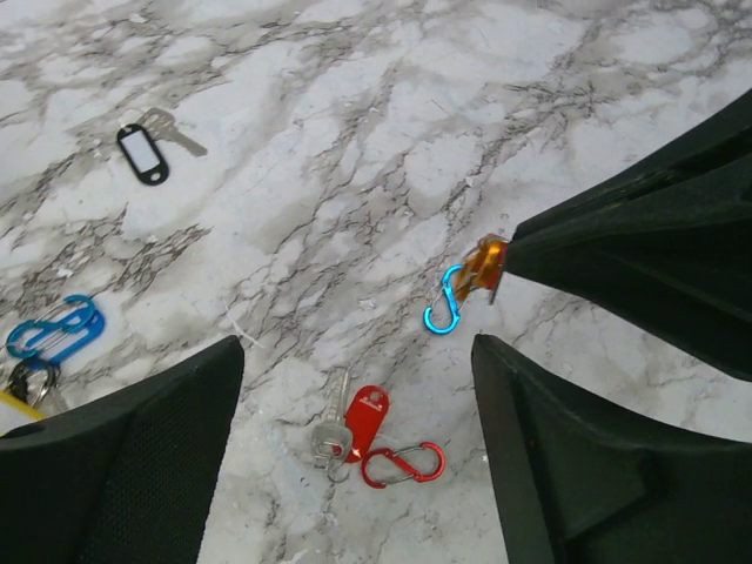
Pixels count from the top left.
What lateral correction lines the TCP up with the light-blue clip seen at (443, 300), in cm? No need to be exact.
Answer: right: 5 cm
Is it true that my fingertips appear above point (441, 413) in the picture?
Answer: yes
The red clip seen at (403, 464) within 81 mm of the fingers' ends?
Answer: no
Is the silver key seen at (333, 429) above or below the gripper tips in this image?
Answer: below
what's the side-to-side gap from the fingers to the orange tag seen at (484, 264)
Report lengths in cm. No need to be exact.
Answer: right: 5 cm
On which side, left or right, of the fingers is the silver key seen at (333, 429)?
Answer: left
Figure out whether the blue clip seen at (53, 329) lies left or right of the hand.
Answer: left
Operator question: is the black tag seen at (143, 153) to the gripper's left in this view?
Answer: yes
